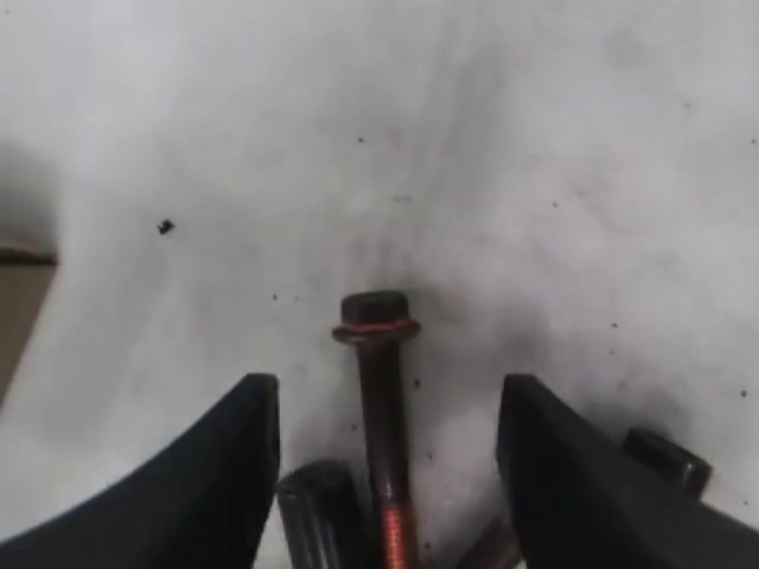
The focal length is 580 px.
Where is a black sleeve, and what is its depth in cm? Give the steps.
Position in the image: (317, 513)
Endpoints: (285, 535), (360, 510)
Span in pixels = √((360 − 285)² + (535 − 510)²) = 79 px
Actual span ≈ 1.6 cm
Depth = focal length × actual span ÷ span in pixels = 580 × 1.6 ÷ 79 = 11.7 cm
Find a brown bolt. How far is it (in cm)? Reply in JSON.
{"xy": [380, 392], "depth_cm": 13.4}
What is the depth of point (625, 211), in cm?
14.4
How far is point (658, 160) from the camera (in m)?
0.143
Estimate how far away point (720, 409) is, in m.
0.142
